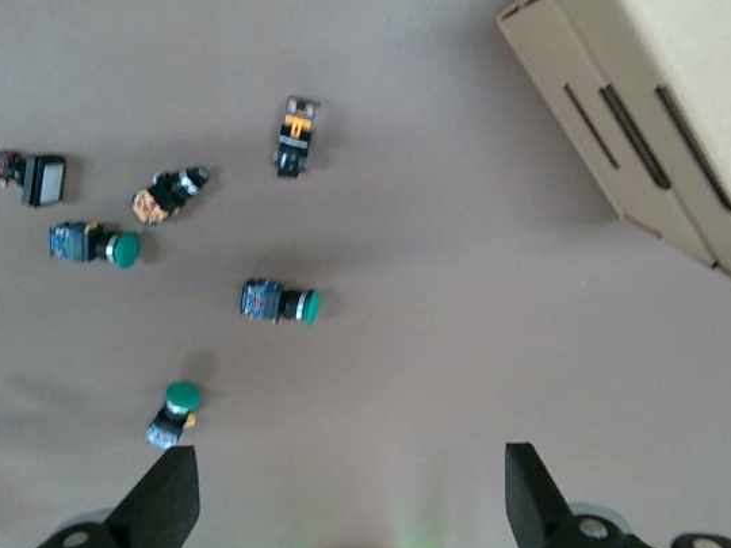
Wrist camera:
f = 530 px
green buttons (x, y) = 279,303
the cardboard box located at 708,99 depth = 261mm
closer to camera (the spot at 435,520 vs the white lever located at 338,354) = No white lever in view
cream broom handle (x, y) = Not in the image
